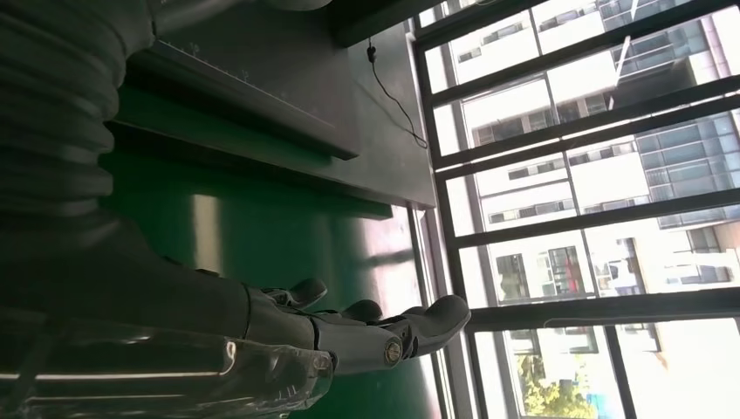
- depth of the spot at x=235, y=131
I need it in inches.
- Approximately 12.7 inches.
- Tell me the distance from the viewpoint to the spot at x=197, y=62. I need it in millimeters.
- Approximately 259 millimeters.
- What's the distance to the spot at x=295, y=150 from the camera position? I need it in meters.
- Approximately 0.391 meters.
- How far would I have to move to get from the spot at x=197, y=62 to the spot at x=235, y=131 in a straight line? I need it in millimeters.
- Approximately 71 millimeters.
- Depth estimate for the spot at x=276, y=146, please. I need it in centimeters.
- Approximately 36.5 centimeters.
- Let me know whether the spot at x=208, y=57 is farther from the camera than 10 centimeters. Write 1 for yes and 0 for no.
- 1
